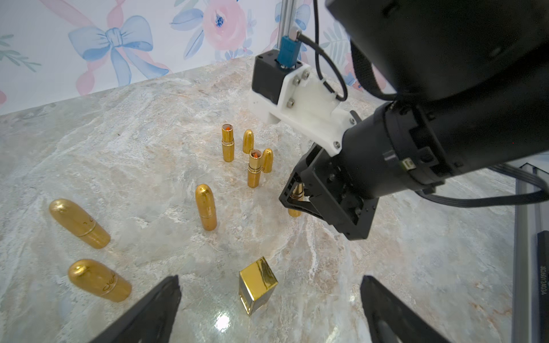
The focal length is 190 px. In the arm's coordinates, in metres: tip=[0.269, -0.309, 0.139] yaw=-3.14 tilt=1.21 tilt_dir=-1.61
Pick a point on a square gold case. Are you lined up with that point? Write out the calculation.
Square gold case: at (258, 285)
Going straight down, the gripper lands at: (256, 323)
Offset right in the image: about -0.004 m
Offset up in the image: about 0.013 m
Image right, in the arm's axes = (cos(yaw), sin(yaw)) = (cos(-3.14), sin(-3.14)) = (-1.000, -0.002)
Image up, in the arm's axes = (-sin(yaw), cos(yaw)) = (0.002, -1.000)
Move = offset right * image right + offset up * image up = -0.004 * (-1.000, -0.002) + 0.013 * (0.002, -1.000) = (0.004, -0.013) m
Target = tip + move = (0.269, -0.309) + (0.004, -0.013) = (0.273, -0.322) m
Distance to move = sqrt(0.004^2 + (-0.013)^2) = 0.014 m
Lined up (within 0.02 m)? 0.014 < 0.02, so yes
